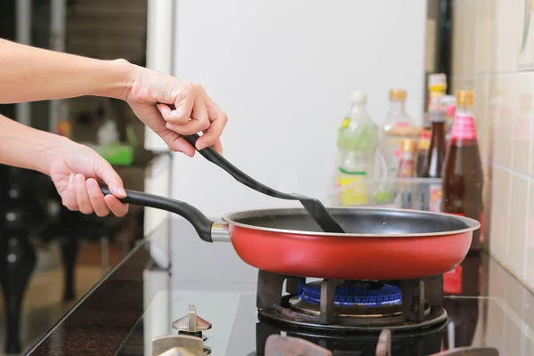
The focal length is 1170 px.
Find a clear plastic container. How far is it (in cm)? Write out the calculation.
Location: (357, 150)
Opposite edges: (353, 203), (360, 92)
Span in pixels = √((360 - 353)² + (203 - 92)²) = 111 px
Physical span ≈ 19.5 cm
Depth = focal length · physical span / span in pixels = 1170 · 19.5 / 111 = 205.5 cm
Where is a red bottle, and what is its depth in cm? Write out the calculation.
Location: (465, 167)
Opposite edges: (461, 91), (470, 249)
Span in pixels = √((470 - 461)² + (249 - 91)²) = 158 px
Physical span ≈ 23.6 cm
Depth = focal length · physical span / span in pixels = 1170 · 23.6 / 158 = 174.8 cm
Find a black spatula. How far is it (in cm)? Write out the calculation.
Location: (265, 190)
Opposite edges: (183, 136), (343, 230)
Span in pixels = √((343 - 183)² + (230 - 136)²) = 186 px
Physical span ≈ 21.9 cm
Depth = focal length · physical span / span in pixels = 1170 · 21.9 / 186 = 137.8 cm
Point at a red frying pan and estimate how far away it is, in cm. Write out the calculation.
Location: (335, 252)
Opposite edges: (102, 190), (465, 252)
Span in pixels = √((465 - 102)² + (252 - 190)²) = 368 px
Physical span ≈ 40.5 cm
Depth = focal length · physical span / span in pixels = 1170 · 40.5 / 368 = 128.8 cm
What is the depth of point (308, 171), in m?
2.227
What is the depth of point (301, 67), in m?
2.229
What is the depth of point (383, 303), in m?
1.331
